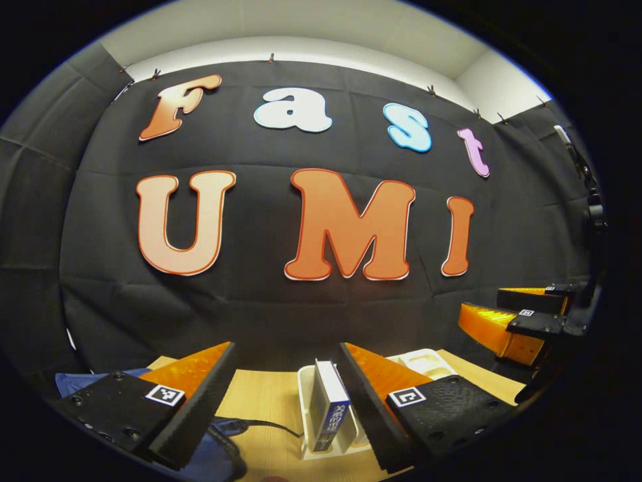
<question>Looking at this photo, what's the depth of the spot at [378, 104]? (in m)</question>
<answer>It's roughly 0.622 m from the lens.</answer>
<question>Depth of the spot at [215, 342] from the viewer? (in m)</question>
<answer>0.546 m.</answer>
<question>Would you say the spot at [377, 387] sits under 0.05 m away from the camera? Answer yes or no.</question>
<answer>no</answer>
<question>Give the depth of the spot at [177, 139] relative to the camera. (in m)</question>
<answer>0.485 m, roughly.</answer>
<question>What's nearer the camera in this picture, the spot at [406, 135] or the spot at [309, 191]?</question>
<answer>The nearer one is the spot at [309, 191].</answer>
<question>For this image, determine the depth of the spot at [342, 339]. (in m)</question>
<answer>The depth is 0.606 m.</answer>
